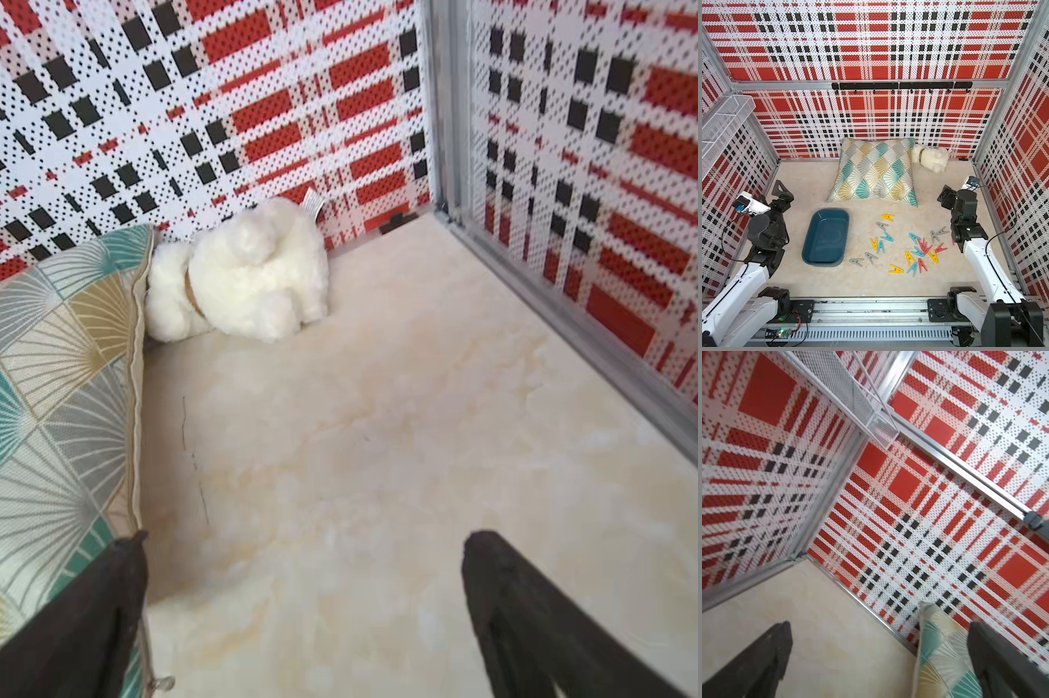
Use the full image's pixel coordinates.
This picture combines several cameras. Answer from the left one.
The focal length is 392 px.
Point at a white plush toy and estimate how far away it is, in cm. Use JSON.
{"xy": [252, 277], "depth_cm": 40.4}
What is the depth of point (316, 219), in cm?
52.6
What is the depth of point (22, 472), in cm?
25.1
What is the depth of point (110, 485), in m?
0.271
